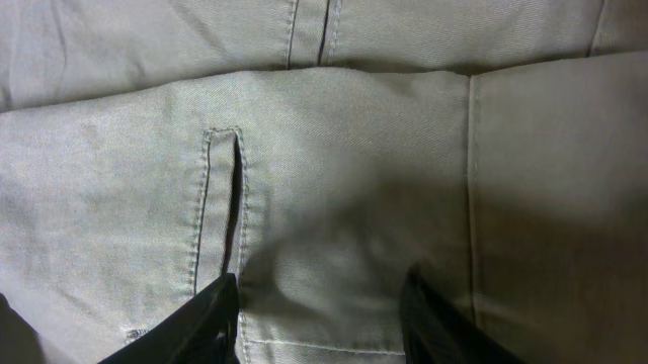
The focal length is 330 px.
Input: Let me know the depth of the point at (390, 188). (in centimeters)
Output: 9.3
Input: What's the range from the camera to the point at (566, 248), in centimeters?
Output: 8.2
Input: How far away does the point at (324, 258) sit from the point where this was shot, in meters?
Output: 0.096
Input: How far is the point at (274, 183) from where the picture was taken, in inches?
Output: 4.0
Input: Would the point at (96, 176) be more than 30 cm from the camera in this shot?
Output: no
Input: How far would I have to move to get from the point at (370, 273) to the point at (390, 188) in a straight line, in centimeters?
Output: 2.5
